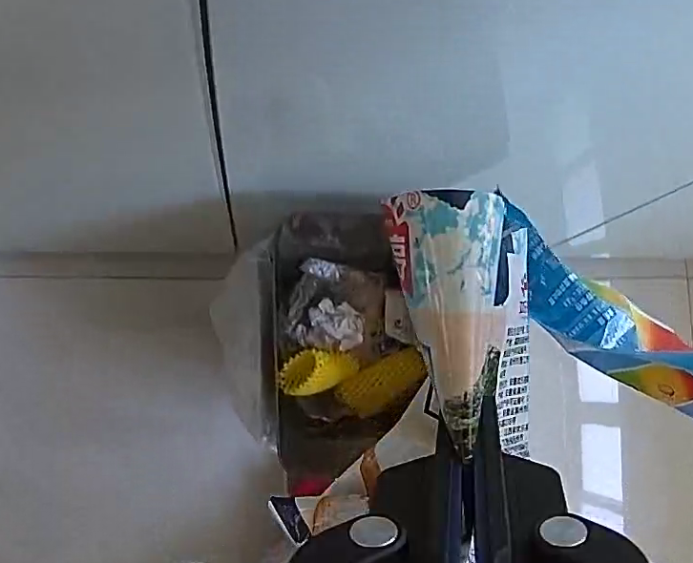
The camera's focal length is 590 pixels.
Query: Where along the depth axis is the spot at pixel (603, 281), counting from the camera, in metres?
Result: The spot at pixel (603, 281) sits about 0.82 metres away.
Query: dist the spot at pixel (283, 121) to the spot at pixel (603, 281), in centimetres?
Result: Around 66 centimetres.
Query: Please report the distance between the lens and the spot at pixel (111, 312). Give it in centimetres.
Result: About 73 centimetres from the camera.
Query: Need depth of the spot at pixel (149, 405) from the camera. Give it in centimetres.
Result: Somewhere near 72 centimetres.
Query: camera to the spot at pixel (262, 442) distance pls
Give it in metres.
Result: It's 0.51 metres away.
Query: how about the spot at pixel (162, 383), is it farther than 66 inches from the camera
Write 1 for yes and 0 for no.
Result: 0
